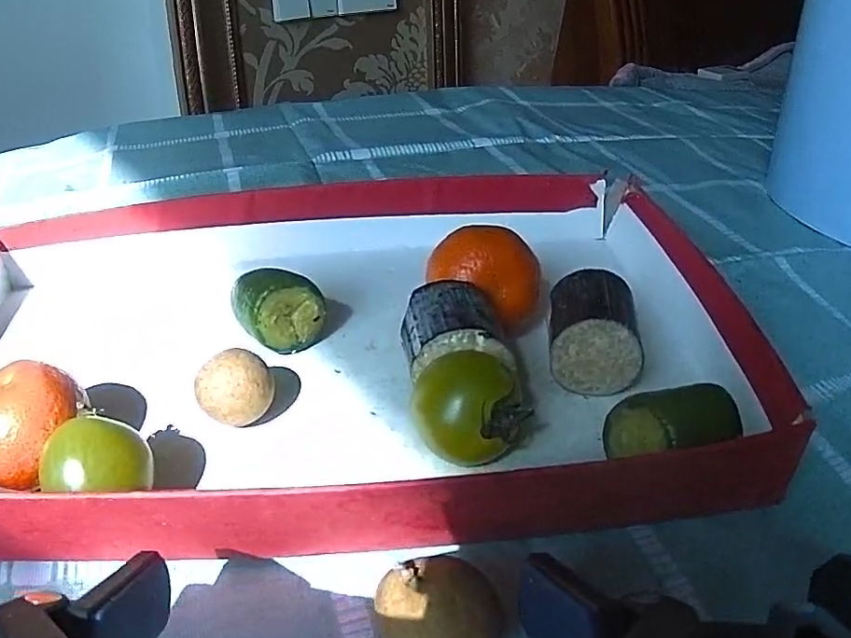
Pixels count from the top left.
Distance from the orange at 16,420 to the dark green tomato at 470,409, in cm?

About 14 cm

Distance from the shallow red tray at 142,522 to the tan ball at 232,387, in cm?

About 6 cm

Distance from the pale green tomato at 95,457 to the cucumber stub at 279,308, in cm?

About 10 cm

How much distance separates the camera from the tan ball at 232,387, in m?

About 0.22 m

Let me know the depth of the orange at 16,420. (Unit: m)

About 0.19 m

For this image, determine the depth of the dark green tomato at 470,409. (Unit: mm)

About 197 mm

